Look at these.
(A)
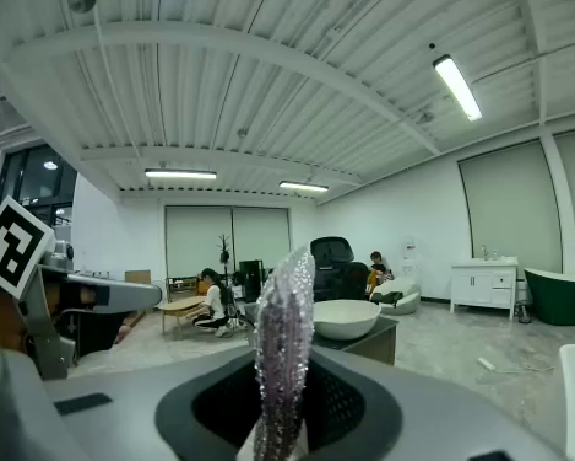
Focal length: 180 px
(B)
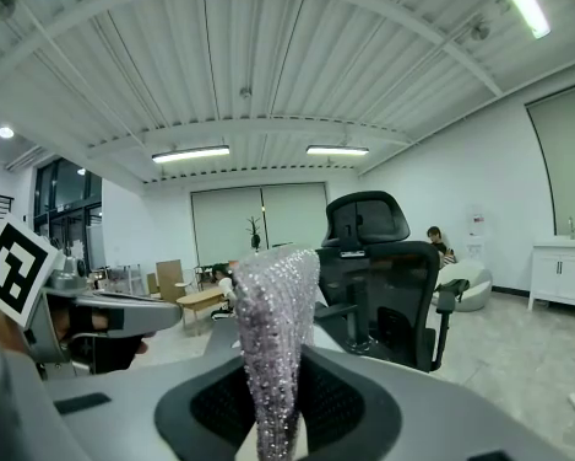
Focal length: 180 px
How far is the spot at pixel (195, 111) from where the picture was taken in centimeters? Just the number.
214
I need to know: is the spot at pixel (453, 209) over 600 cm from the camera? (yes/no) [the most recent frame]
no
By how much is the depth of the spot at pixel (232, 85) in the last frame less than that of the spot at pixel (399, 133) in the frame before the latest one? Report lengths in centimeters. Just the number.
80
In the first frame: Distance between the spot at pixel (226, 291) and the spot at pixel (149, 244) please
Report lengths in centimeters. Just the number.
281
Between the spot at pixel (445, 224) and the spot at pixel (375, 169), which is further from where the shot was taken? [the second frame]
spot at pixel (375, 169)
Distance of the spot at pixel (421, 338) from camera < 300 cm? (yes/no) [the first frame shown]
yes
